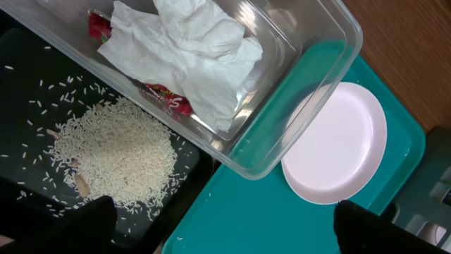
| the teal serving tray @ <282, 219> left or right of hand | right |
| the black tray @ <42, 92> left or right of hand | left |
| the pink plate @ <337, 144> left or right of hand | right |
| the red snack wrapper @ <168, 97> left or right of hand | left |
| the teal serving tray @ <282, 219> approach depth from the gripper tips (centimetres) | 19.2 |
